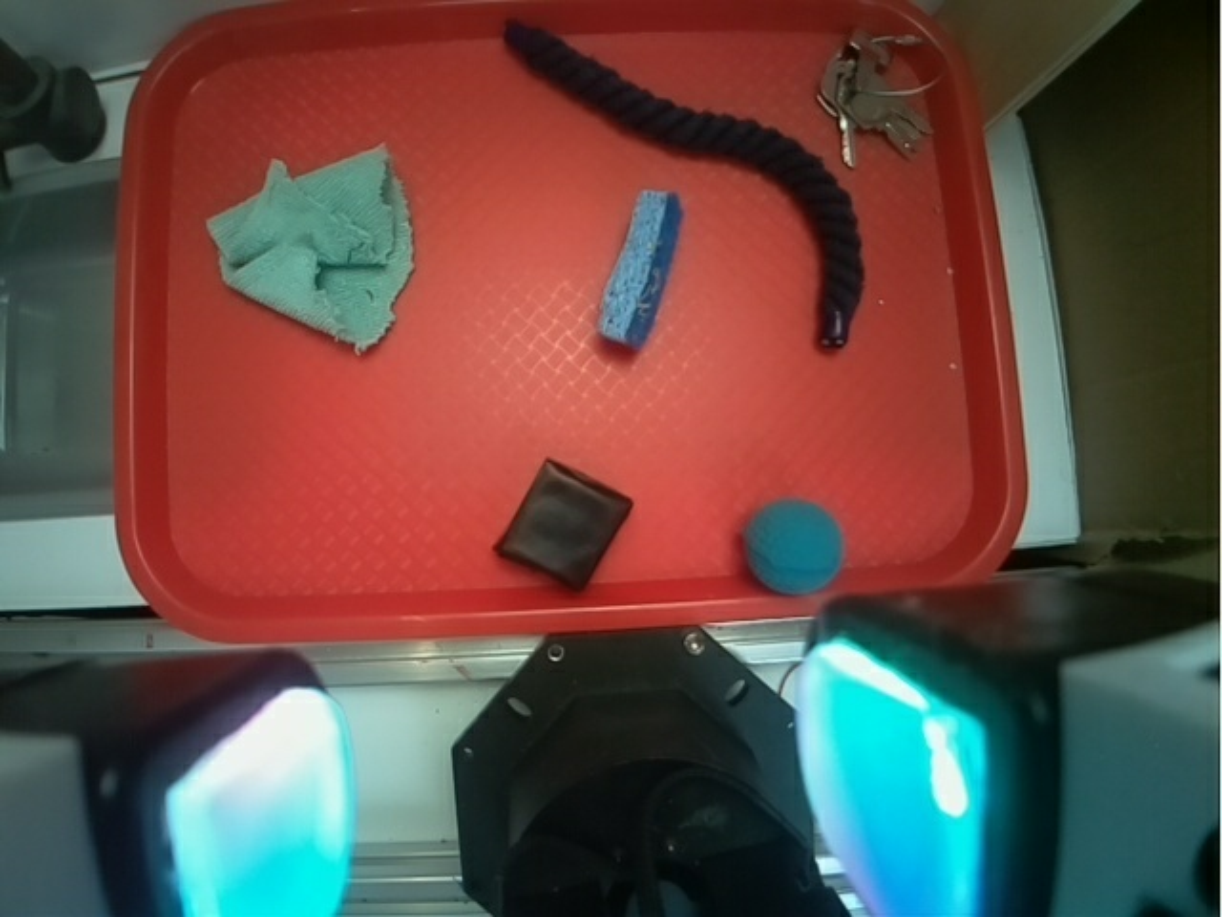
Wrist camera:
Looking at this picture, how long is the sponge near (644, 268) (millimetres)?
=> 67 millimetres
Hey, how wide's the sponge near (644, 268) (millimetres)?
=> 22 millimetres
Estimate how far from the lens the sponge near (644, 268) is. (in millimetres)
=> 258 millimetres
